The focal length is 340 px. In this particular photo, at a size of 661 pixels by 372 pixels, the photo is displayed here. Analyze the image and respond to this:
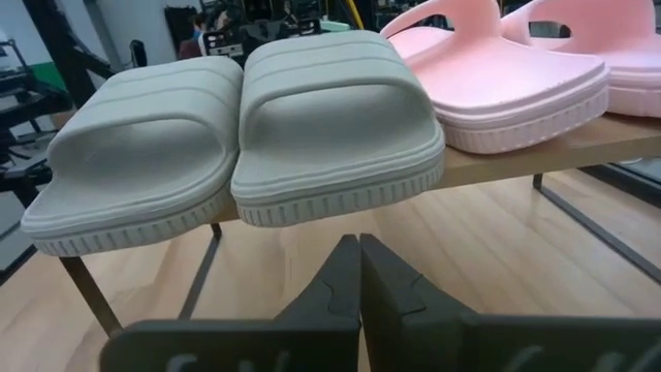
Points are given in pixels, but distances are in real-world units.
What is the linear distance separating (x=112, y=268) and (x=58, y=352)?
113 millimetres

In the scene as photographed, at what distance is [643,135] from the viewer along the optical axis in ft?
0.56

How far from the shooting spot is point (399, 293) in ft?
0.22

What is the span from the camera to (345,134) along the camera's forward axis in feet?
0.50

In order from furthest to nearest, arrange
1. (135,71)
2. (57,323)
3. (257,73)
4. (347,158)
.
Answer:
(57,323)
(135,71)
(257,73)
(347,158)

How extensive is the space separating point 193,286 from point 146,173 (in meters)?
0.22

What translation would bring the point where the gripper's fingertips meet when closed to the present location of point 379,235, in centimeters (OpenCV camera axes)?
(4.7, 3.3, 25.7)

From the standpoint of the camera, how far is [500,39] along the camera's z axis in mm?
243

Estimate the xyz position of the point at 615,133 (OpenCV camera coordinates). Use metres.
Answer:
(0.153, -0.029, 0.176)

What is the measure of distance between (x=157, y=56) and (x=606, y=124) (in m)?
5.25

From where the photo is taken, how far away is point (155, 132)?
0.16 metres

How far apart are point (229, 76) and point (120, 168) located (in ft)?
0.26

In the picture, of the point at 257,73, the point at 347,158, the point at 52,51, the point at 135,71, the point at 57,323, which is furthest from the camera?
the point at 52,51

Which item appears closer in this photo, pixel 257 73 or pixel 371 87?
pixel 371 87

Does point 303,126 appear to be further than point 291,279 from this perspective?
No

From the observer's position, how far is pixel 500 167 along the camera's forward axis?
0.565ft

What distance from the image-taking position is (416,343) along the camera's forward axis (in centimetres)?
5.7

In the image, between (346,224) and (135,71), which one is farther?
(346,224)

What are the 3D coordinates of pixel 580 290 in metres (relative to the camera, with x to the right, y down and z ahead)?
(0.204, 0.082, 0.266)

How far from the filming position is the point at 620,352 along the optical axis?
0.120 ft

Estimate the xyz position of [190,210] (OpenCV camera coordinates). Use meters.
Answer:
(-0.054, 0.009, 0.133)

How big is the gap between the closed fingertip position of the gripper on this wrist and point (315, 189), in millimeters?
24

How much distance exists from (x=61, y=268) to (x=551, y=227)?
561 mm

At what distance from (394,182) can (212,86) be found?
117 millimetres

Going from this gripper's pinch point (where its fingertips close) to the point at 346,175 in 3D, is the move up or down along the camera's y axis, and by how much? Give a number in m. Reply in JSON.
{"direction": "up", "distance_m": 0.023}

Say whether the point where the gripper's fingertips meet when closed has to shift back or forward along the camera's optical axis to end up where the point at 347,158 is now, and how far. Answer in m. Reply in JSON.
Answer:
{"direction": "forward", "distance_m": 0.028}

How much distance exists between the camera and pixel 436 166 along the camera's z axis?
0.14m
